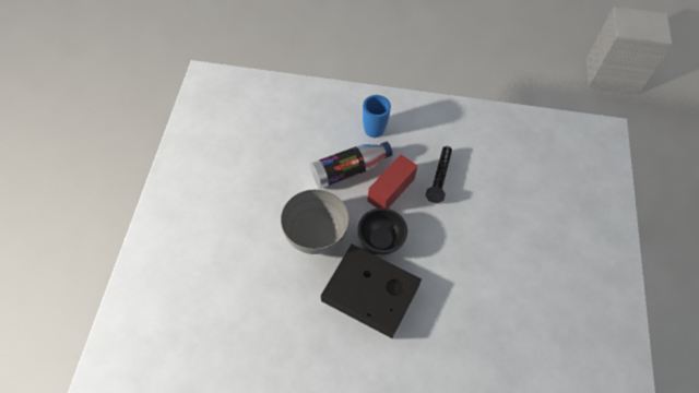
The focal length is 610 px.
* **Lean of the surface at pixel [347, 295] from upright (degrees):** 90
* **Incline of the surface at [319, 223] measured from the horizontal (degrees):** 0
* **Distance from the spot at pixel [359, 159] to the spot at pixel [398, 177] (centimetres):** 7.9
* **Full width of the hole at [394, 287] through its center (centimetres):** 3.1
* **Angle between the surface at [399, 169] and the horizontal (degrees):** 0
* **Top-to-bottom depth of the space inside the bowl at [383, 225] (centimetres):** 3.3
